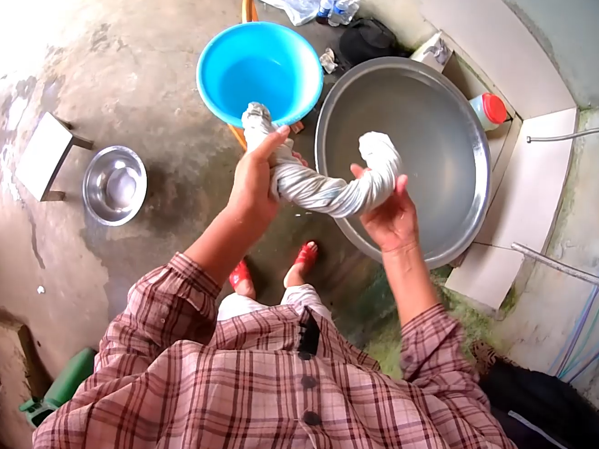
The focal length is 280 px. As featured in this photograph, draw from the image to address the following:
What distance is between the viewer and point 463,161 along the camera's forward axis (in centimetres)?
86.8

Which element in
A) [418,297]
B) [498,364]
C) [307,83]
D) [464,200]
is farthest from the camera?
[464,200]

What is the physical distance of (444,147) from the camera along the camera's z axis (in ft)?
2.862

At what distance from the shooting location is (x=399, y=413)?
0.186 metres

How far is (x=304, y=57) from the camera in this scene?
0.763m

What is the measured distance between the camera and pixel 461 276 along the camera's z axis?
3.270 ft

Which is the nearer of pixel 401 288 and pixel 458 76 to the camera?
pixel 401 288

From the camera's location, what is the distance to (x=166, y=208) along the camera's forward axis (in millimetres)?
1177

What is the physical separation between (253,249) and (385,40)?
120.3 cm

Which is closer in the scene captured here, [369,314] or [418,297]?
[418,297]

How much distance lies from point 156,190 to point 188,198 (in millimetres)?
160

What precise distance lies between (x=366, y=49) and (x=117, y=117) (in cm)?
126.7

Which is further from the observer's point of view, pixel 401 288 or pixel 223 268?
pixel 401 288

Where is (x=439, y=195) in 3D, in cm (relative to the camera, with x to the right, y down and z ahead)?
(49.3, -10.4, 90.2)

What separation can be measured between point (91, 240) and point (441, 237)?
1.530m

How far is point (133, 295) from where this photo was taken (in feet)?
0.905

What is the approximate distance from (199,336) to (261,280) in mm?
967

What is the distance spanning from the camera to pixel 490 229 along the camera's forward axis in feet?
3.212

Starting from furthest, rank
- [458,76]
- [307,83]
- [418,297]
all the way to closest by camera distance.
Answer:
[458,76]
[307,83]
[418,297]

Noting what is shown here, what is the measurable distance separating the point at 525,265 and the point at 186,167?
144.0 cm

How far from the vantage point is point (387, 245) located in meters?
0.408

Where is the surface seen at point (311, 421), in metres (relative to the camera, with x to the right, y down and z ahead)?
(0.009, 0.152, 0.178)

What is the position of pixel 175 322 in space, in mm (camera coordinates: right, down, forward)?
(-143, 112, 286)
